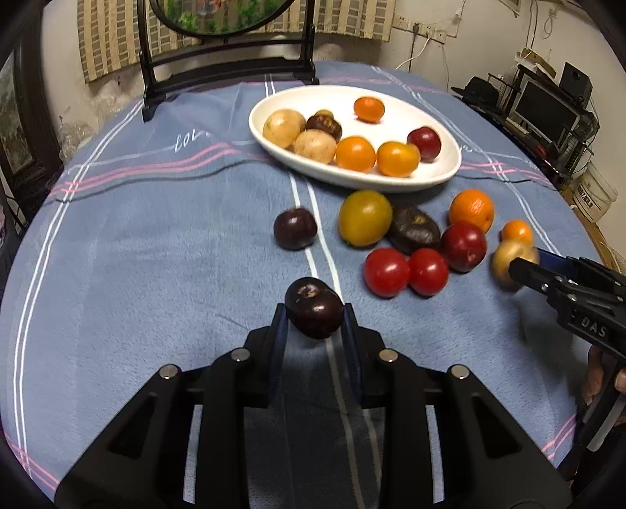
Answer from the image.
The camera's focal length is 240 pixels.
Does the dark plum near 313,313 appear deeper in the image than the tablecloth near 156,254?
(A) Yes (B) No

(B)

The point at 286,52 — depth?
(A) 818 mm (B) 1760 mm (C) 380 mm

(A)

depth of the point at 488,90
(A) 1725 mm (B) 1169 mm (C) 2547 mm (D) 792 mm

(D)

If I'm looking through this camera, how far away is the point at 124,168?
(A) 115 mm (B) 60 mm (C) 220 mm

(C)

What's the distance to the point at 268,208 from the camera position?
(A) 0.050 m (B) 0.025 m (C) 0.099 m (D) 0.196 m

(D)

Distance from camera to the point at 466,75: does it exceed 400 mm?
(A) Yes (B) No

(A)

